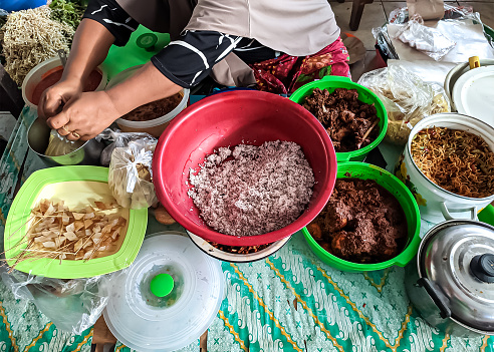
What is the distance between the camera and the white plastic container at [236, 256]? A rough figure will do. ~74 centimetres
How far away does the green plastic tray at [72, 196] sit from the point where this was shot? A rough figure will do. ~82 centimetres
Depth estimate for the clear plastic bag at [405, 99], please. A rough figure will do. ~96 centimetres
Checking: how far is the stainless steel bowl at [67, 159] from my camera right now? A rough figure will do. ~81 centimetres
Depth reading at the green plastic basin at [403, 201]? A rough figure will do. ~81 centimetres
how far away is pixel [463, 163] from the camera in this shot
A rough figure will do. ~81 centimetres
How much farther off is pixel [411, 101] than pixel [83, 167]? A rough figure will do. ~13 centimetres
